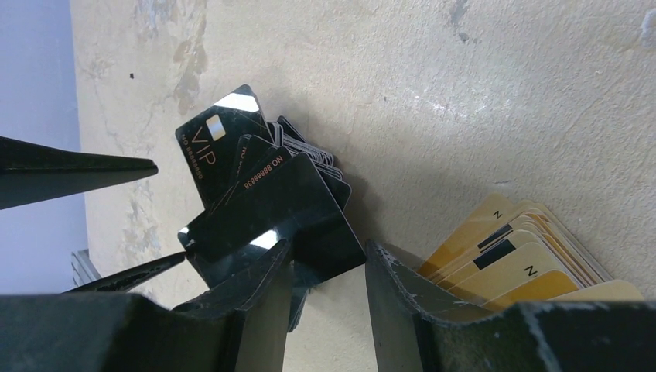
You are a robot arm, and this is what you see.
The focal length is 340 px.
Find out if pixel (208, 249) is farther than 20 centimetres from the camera No.
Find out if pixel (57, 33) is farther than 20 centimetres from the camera Yes.
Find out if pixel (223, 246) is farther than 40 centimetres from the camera No.
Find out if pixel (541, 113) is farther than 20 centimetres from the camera No.
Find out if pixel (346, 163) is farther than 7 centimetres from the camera Yes.
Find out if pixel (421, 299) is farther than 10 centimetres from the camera No.
